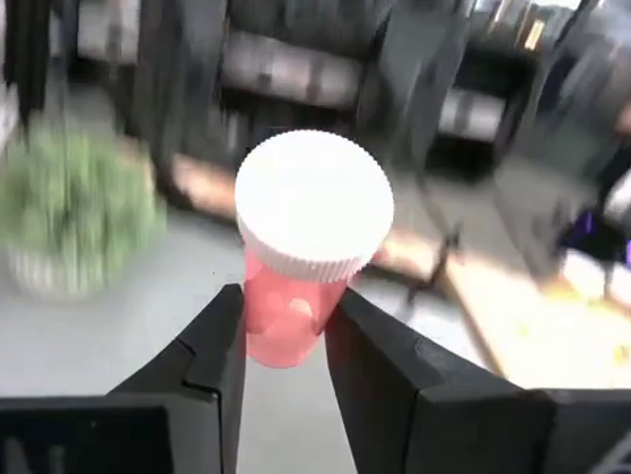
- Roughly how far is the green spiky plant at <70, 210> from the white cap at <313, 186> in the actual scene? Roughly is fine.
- About 32 centimetres, straight-line.
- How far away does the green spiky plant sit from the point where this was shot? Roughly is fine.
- Roughly 35 centimetres from the viewpoint.
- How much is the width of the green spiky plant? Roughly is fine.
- 14 centimetres, roughly.
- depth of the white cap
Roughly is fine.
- Around 7 centimetres.
